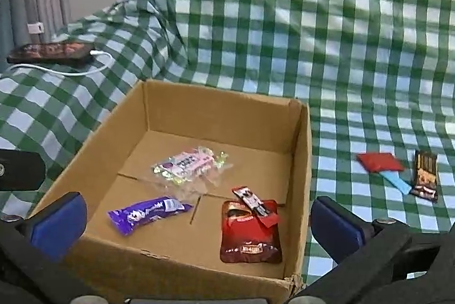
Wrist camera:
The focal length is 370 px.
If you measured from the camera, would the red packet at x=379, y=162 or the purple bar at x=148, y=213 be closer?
The purple bar, by the look of it.
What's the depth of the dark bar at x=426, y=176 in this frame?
Looks like 55.5 centimeters.
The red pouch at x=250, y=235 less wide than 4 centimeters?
Nope.
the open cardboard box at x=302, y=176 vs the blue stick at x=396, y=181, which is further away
The more distant is the blue stick.
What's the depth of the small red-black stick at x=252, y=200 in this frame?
It's 50.0 centimeters away.
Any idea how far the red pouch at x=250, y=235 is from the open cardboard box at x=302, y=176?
Looks like 10.0 centimeters.
